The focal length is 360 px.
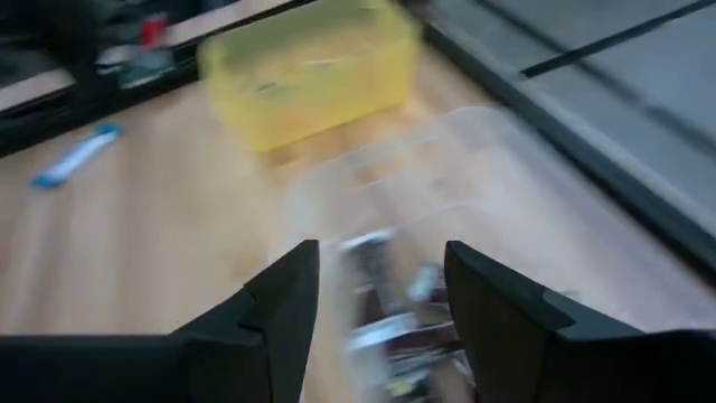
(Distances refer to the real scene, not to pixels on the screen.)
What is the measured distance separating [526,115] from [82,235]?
0.406m

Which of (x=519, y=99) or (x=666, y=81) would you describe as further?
(x=666, y=81)

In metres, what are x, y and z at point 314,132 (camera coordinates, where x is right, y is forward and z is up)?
(-0.039, 0.349, 0.063)

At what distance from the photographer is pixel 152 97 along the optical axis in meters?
0.444

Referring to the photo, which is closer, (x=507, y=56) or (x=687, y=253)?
(x=687, y=253)

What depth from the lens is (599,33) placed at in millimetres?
1732

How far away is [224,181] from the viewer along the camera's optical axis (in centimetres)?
33.5

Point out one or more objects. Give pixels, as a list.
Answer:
- clear basket (448, 190)

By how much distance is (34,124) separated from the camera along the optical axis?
0.423 metres

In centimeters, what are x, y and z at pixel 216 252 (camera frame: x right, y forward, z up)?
(-11.0, 28.8, -4.2)

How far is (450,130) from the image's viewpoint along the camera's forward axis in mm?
324

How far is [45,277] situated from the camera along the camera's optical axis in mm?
303

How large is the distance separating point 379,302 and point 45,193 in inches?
14.73

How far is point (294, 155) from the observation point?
34.0 cm

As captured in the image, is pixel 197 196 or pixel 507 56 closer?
pixel 197 196

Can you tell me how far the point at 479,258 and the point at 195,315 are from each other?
231mm

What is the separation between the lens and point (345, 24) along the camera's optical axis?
407 mm

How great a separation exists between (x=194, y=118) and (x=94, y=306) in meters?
0.216
